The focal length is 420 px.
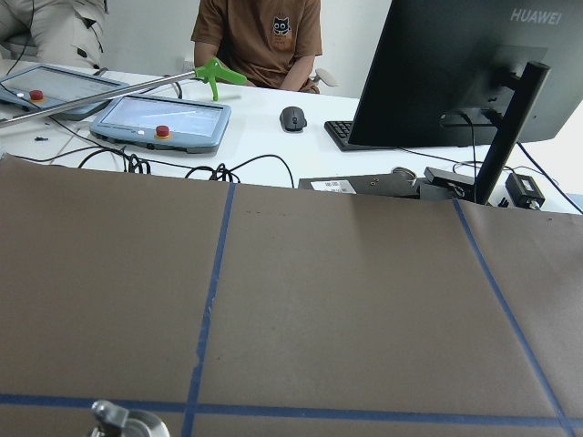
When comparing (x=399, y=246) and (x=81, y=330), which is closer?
(x=81, y=330)

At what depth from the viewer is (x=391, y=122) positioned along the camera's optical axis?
2.614 feet

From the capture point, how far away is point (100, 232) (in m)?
0.59

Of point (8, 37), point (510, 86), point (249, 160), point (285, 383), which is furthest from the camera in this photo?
point (8, 37)

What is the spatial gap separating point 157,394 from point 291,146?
74.2cm

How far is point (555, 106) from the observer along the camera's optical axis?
2.857ft

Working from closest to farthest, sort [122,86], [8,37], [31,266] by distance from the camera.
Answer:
[31,266] < [122,86] < [8,37]

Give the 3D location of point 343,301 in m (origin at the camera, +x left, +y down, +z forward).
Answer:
(-0.067, 0.111, 0.552)

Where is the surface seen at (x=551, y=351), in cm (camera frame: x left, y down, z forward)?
(-32.9, 17.1, 53.3)

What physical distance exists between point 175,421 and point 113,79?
1.05m

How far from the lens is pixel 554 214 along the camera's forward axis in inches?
30.82

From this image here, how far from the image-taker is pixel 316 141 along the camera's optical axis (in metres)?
1.10

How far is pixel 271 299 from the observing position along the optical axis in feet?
1.77

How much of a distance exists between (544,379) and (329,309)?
0.27 meters

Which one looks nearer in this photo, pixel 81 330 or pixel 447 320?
pixel 81 330

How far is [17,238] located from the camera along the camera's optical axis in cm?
56.4

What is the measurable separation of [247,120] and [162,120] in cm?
22.8

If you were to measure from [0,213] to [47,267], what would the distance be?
5.51 inches

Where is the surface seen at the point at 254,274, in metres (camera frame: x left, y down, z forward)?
(0.052, 0.078, 0.570)

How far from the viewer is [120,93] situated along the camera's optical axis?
1065mm

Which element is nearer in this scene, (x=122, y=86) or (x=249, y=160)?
(x=249, y=160)

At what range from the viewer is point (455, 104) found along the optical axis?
0.80 m

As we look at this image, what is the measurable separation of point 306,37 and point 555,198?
107.7cm
